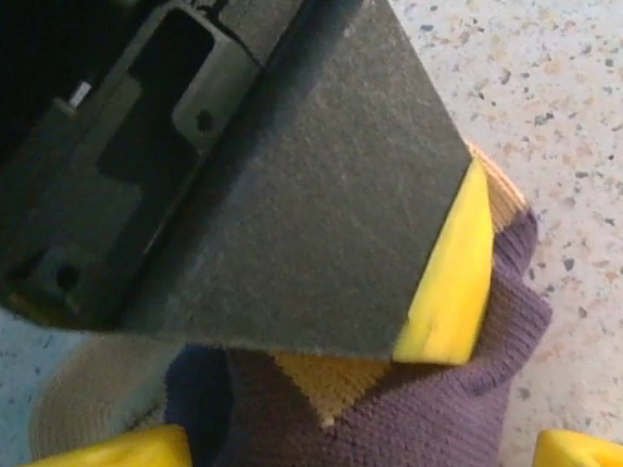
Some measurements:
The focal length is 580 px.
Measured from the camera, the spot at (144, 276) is 70 millimeters away.
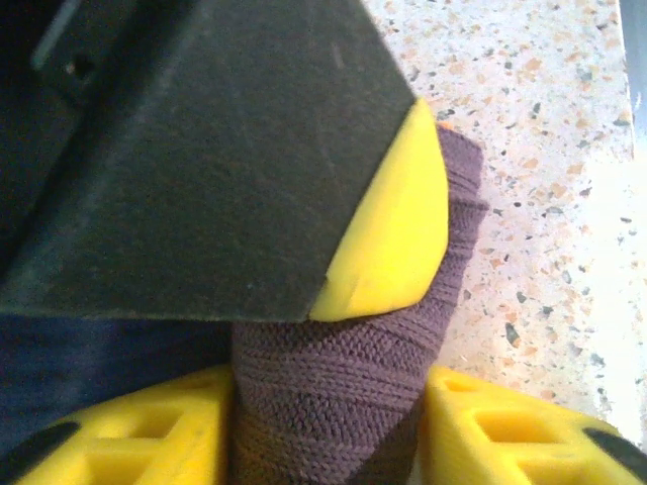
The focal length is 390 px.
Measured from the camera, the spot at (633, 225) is 95 millimeters away.
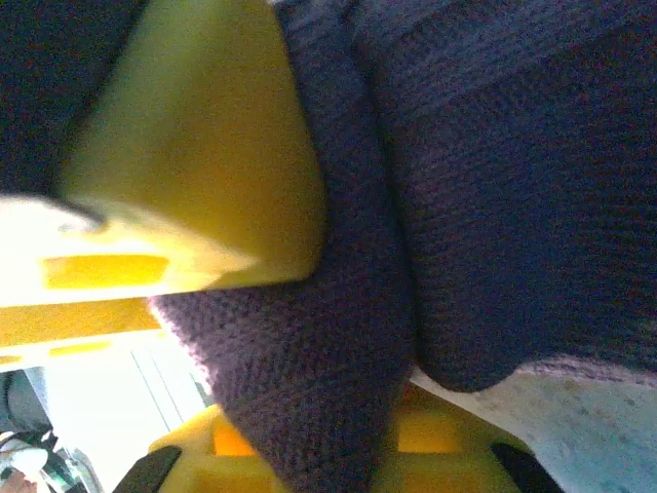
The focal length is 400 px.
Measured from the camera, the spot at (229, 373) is 58 millimeters away.
